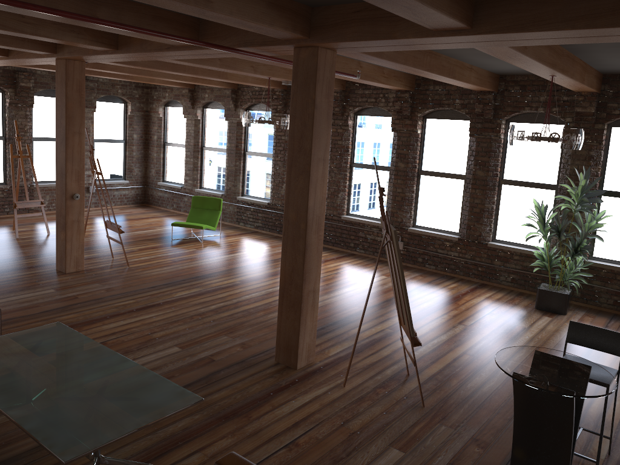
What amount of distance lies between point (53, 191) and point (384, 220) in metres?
10.2

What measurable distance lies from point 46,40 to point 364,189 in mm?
6185

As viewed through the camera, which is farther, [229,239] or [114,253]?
[229,239]

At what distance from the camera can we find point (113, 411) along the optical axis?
328 cm

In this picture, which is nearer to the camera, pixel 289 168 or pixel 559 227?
pixel 289 168

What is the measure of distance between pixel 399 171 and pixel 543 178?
7.99 ft

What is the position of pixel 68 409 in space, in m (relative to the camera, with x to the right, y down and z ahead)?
(-1.47, 1.23, 3.26)

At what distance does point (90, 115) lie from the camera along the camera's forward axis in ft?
42.5

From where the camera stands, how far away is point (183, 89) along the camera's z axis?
42.4 feet

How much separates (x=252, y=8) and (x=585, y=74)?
15.6 ft

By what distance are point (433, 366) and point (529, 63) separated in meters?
3.19

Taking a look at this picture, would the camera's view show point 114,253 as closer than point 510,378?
No

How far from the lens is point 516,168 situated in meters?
8.67

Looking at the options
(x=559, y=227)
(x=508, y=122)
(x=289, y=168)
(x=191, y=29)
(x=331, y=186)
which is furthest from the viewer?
(x=331, y=186)

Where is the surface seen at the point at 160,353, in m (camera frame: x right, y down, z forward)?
(-1.51, 1.48, 5.42)

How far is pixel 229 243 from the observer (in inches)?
420

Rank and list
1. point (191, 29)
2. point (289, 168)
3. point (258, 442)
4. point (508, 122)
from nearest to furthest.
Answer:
point (258, 442) < point (289, 168) < point (191, 29) < point (508, 122)

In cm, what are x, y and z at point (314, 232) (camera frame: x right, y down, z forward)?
(4, 24, 516)

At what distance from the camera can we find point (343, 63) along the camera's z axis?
25.0ft

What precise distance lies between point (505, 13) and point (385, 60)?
7.16 feet

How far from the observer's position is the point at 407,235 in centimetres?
975

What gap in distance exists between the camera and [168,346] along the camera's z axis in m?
5.61

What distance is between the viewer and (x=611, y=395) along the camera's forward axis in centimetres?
518
